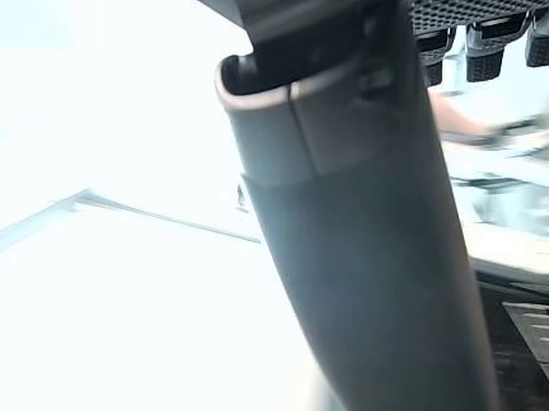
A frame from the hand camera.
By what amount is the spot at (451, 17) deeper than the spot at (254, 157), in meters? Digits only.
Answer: 0.030
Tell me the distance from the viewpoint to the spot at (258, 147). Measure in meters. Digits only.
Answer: 0.062
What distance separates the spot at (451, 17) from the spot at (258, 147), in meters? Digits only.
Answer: 0.068
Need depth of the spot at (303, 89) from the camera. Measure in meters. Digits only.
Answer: 0.057
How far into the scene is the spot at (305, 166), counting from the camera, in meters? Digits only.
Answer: 0.059
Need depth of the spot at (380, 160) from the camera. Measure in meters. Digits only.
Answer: 0.059
